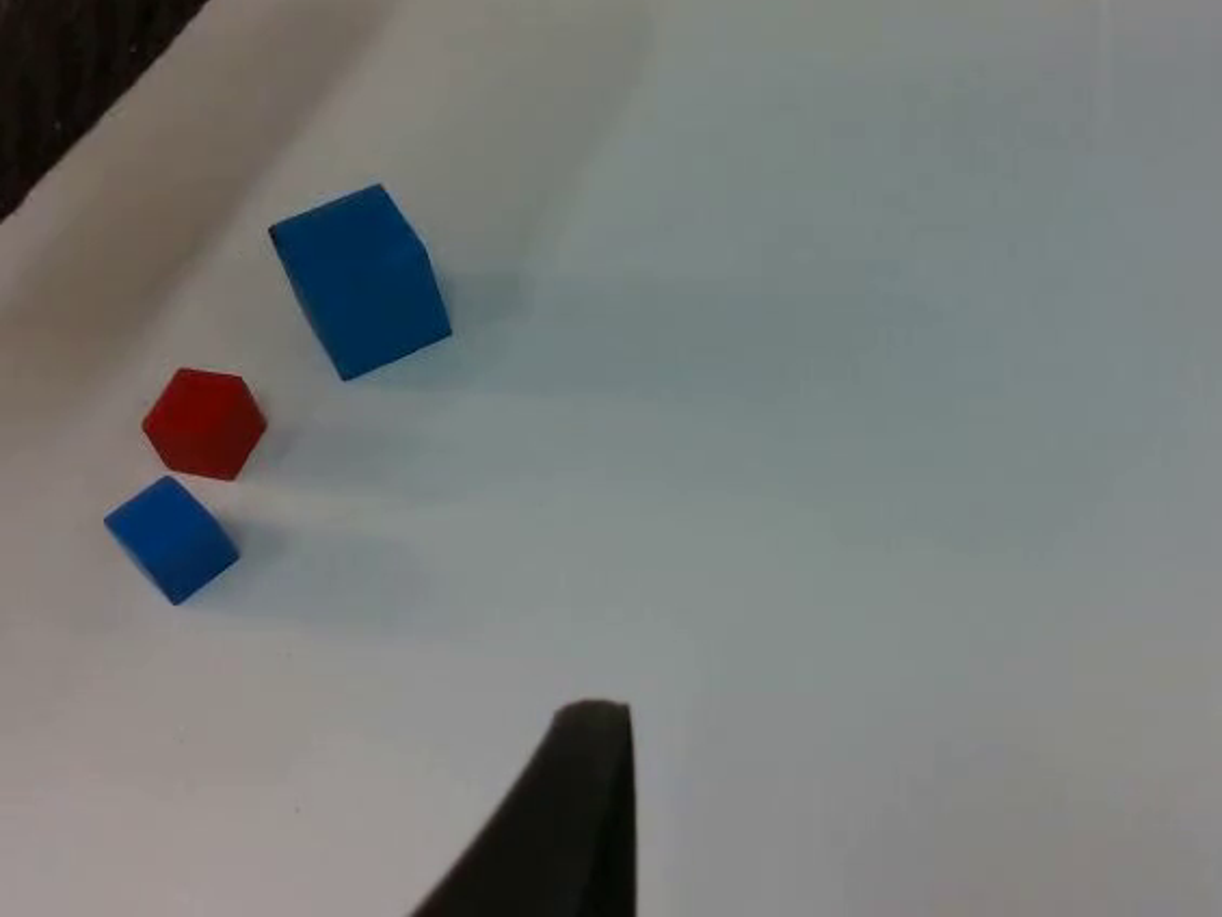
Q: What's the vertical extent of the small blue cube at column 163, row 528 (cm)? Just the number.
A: 2.7
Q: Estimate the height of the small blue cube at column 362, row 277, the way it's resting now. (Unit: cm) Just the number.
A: 5.0
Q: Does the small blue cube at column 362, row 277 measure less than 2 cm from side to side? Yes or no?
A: no
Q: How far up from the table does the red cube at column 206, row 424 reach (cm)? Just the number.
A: 2.9
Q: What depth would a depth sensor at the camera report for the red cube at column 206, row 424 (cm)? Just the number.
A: 49.8
